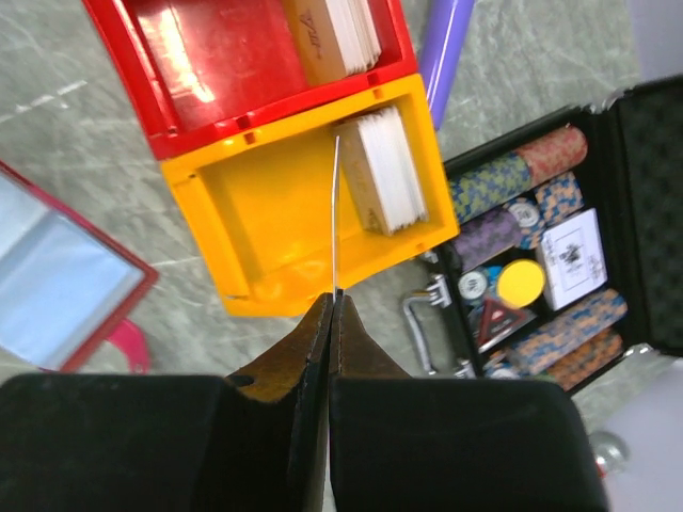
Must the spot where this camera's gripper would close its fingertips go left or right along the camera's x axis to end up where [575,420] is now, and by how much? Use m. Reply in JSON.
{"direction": "right", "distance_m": 0.023}

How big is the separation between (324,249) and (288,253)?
0.031 meters

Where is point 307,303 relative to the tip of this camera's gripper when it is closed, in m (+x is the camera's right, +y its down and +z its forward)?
(-0.023, 0.015, 0.134)

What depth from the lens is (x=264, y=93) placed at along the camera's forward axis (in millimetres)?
319

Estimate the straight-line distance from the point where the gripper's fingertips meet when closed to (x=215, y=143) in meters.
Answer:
0.147

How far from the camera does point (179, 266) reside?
1.064ft

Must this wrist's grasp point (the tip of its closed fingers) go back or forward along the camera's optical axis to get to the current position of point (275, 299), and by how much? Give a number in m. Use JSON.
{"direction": "forward", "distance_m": 0.146}

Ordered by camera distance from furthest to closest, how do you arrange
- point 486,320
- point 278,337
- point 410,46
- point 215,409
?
point 486,320 > point 278,337 > point 410,46 > point 215,409

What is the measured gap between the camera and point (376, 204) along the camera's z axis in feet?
1.054

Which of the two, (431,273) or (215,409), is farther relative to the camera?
(431,273)

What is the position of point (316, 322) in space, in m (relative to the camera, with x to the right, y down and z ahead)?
(-0.009, 0.019, 0.114)

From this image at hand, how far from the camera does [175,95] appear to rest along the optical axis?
11.76 inches

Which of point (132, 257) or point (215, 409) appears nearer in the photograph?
point (215, 409)

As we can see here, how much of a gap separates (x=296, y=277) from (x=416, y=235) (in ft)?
0.317

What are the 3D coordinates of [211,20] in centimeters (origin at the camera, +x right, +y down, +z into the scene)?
(-9.8, -16.7, 29.7)

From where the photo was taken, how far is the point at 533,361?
0.417m

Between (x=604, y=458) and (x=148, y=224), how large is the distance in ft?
1.917

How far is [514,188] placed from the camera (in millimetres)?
366

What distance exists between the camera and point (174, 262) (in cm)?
32.3

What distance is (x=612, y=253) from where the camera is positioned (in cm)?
44.6

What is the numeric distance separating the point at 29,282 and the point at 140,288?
69 millimetres

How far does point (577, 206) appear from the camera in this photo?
0.408 meters

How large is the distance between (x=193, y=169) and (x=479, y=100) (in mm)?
269

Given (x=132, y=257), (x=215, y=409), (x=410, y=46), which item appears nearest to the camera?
(x=215, y=409)

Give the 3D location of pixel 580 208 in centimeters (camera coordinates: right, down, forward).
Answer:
(23.6, -4.6, 42.6)

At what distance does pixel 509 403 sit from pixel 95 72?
0.338 meters

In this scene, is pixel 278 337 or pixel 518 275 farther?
pixel 518 275
